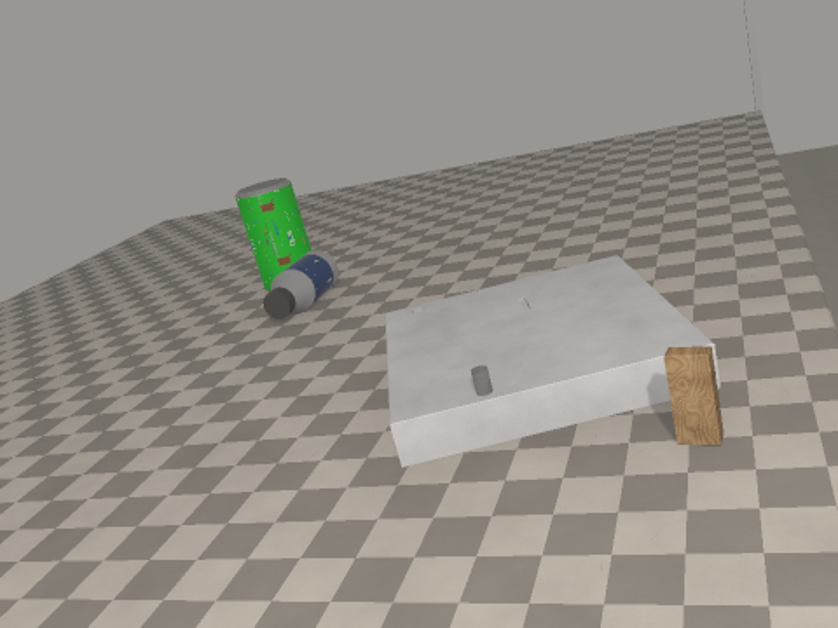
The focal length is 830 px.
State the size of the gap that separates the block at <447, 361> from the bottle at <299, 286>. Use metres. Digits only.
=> 0.161
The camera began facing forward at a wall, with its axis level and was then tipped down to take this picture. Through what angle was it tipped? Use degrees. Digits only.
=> 19
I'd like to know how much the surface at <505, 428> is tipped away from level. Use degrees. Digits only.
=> 90
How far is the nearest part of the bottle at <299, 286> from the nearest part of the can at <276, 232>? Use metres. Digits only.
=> 0.021
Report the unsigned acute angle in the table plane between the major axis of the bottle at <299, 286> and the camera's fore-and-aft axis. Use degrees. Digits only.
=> 23
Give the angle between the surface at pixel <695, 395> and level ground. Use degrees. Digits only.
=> 90
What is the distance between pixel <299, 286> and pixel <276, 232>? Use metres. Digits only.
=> 0.118
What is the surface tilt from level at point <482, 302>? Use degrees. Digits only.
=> 0
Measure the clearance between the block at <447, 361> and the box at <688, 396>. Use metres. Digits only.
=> 0.043
